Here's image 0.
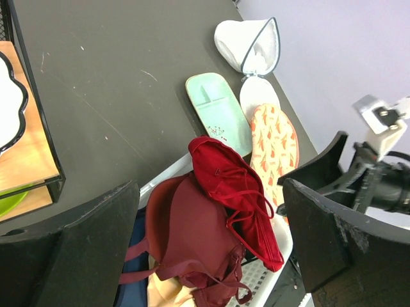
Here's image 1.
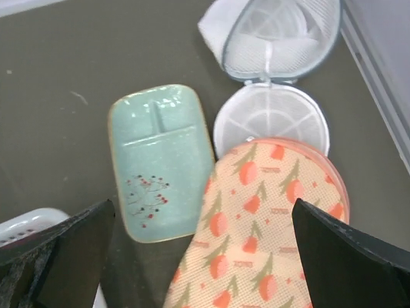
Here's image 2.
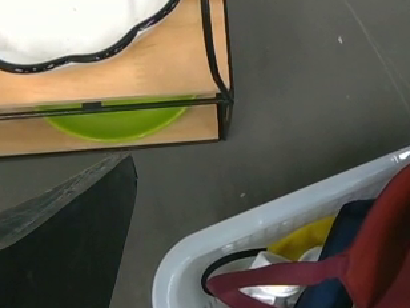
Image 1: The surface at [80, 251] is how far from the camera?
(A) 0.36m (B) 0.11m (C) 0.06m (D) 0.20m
(B)

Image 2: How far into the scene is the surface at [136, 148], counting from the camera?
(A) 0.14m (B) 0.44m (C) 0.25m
(B)

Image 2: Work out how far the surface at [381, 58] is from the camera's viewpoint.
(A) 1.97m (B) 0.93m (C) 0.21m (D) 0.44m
(D)

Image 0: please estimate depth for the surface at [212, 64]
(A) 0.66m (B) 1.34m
(A)

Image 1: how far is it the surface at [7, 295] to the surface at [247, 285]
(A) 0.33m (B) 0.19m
(A)

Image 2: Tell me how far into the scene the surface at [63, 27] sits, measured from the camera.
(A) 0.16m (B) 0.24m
(B)

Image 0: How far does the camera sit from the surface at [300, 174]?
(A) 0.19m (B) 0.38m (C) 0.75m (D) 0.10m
(B)

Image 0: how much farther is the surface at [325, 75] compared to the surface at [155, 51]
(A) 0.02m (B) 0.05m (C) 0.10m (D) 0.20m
(D)

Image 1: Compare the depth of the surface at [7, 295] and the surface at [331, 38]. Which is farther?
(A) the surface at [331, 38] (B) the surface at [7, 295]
(A)

